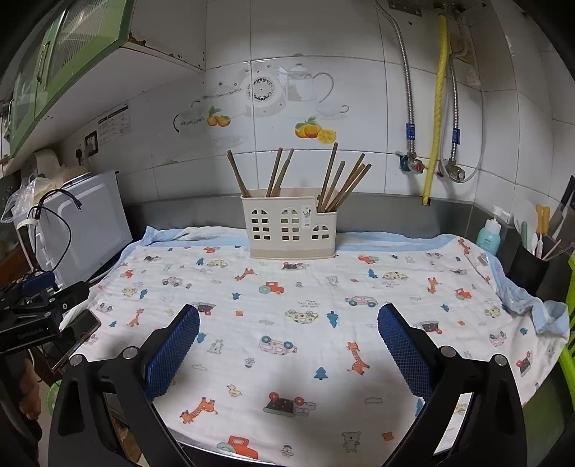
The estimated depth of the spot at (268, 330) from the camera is 12.2 inches.
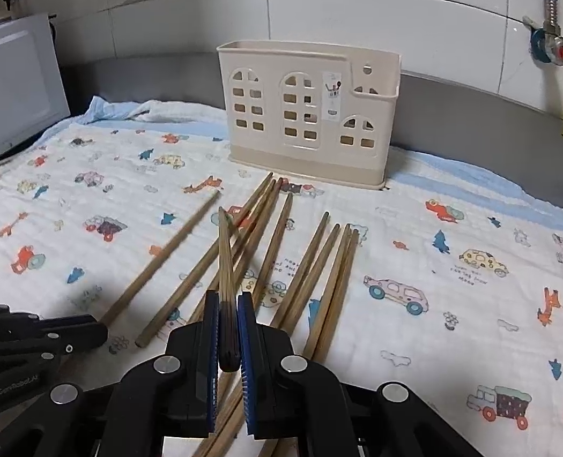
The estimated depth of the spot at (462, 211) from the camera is 12.9 inches.
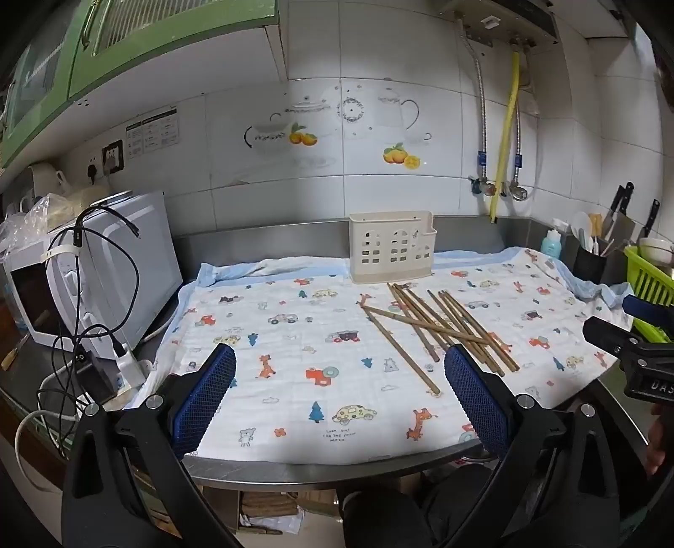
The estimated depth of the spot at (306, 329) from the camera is 16.7 inches.
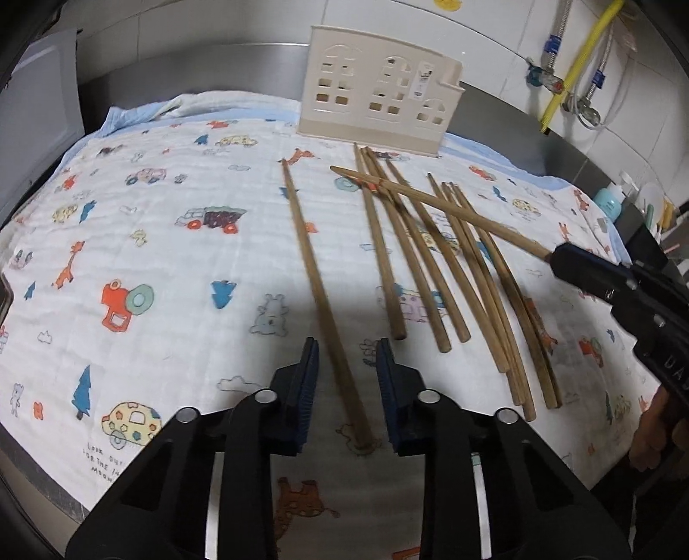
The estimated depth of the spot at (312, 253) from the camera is 6.6 inches.
